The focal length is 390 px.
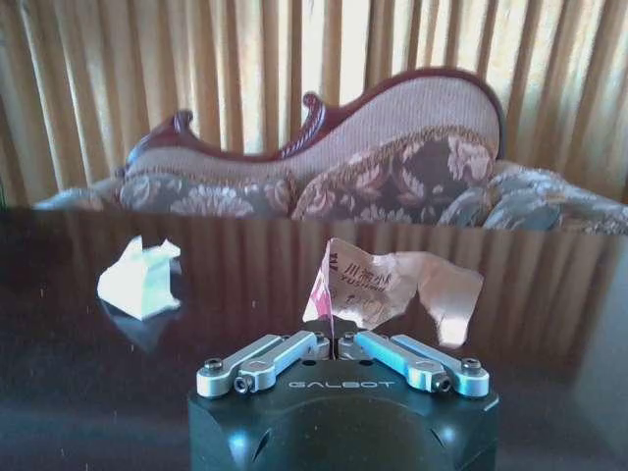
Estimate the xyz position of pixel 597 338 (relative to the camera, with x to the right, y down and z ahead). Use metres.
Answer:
(0.223, 0.078, 0.295)

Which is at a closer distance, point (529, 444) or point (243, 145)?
point (529, 444)

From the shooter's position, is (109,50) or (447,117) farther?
(109,50)

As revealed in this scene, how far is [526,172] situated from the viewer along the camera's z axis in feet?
4.311

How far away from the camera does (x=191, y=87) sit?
2139 millimetres

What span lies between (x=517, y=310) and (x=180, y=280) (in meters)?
0.307

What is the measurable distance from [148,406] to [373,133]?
4.854 feet

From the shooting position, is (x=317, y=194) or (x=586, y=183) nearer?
(x=317, y=194)

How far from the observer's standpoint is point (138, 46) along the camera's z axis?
6.900ft

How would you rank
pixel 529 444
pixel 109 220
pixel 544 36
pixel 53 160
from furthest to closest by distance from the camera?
pixel 53 160 > pixel 544 36 > pixel 109 220 > pixel 529 444

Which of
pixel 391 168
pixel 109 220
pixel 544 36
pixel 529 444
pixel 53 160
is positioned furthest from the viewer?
pixel 53 160

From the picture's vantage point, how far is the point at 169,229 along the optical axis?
0.494 metres

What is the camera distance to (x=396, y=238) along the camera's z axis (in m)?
0.480

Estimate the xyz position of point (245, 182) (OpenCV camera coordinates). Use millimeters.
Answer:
(-257, -226, 1554)

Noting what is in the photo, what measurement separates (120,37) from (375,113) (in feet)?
5.016

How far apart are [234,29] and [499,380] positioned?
2211mm

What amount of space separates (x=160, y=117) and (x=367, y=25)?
4.114ft

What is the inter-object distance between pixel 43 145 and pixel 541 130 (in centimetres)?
290.8

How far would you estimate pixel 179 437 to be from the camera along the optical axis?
0.204 m

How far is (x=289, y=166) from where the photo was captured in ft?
5.454

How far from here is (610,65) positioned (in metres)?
1.959

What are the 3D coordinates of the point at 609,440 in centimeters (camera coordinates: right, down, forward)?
(16.5, 11.1, 21.0)

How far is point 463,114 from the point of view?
150.3 cm
